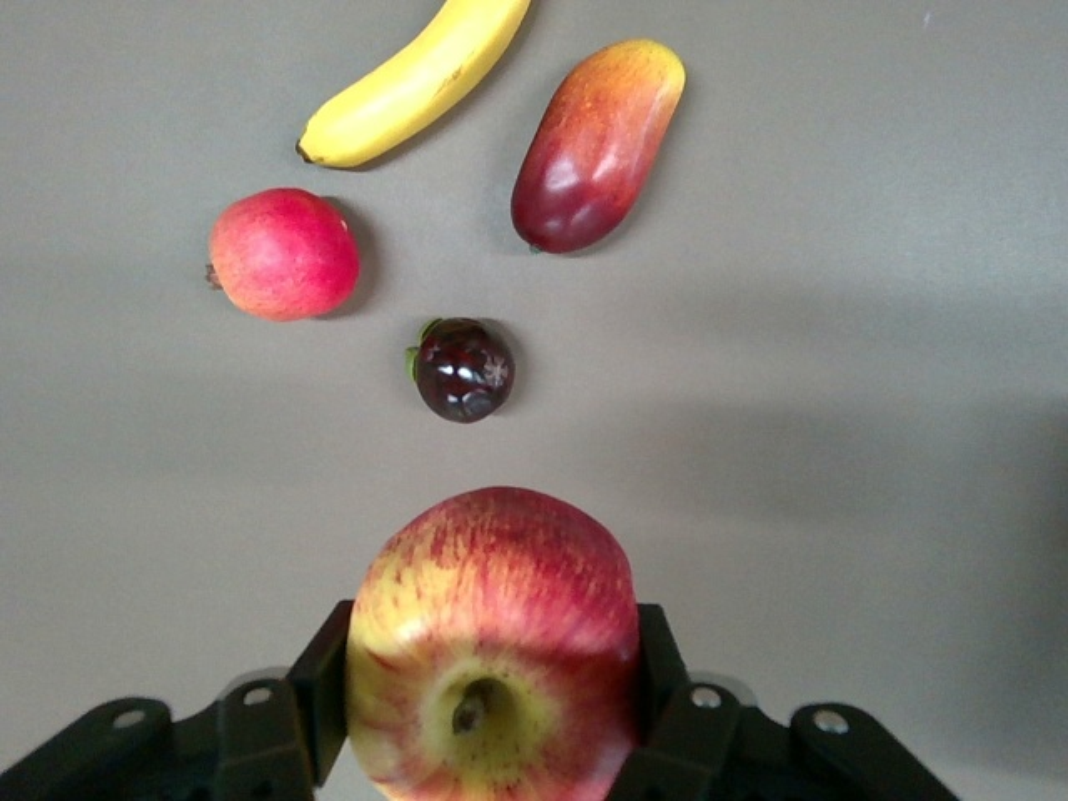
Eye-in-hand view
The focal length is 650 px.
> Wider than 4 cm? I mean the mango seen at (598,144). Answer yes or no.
Yes.
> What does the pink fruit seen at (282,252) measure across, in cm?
Approx. 7.9 cm.
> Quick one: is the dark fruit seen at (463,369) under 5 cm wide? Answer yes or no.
No.
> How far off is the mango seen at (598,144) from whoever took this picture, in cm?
Approx. 32.5 cm.
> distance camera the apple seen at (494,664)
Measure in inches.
Approx. 5.0 in.
